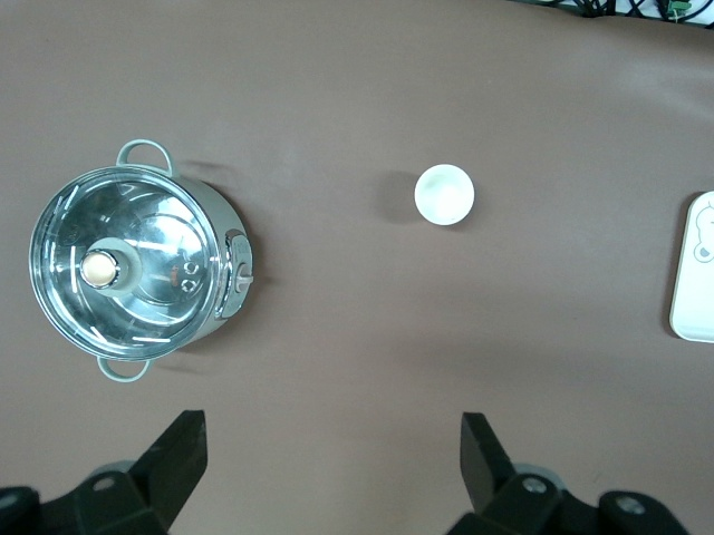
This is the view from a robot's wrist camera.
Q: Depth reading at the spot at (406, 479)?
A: 679 millimetres.
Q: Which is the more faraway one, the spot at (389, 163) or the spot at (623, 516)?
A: The spot at (389, 163).
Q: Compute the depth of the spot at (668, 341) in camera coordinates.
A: 647 millimetres.
